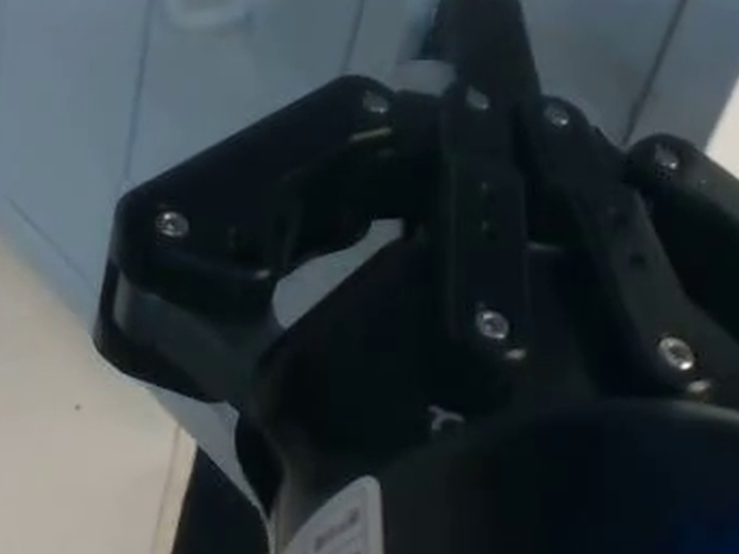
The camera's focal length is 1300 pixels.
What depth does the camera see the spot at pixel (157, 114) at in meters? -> 0.371 m
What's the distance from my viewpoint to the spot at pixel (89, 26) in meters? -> 0.384 m
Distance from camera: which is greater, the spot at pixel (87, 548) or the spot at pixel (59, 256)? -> the spot at pixel (87, 548)
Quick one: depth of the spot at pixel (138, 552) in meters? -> 0.888 m
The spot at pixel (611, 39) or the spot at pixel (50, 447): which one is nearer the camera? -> the spot at pixel (611, 39)
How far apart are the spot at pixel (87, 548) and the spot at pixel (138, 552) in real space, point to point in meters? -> 0.056 m
